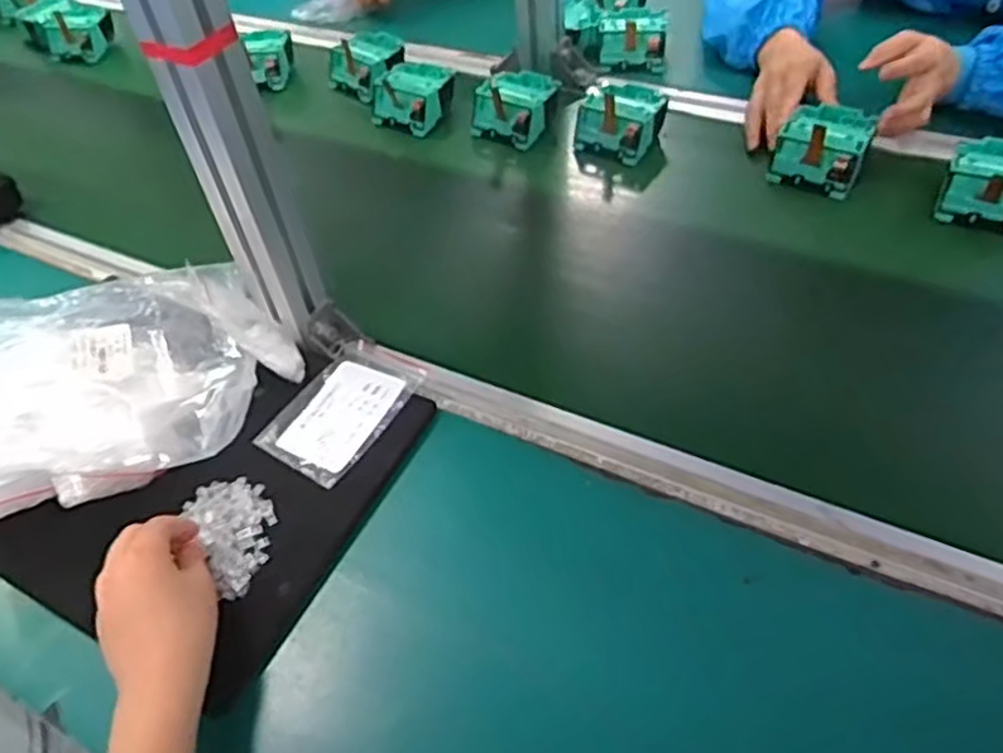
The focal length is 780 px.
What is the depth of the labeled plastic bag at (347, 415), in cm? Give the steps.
Endpoints: (390, 360), (288, 466)
Real size ≈ 11.1 cm
Size in pixels = √((390 − 288)² + (466 − 360)²) = 147 px
Distance from the camera = focal length × real size ÷ size in pixels = 780 × 11.1 ÷ 147 = 58.9 cm
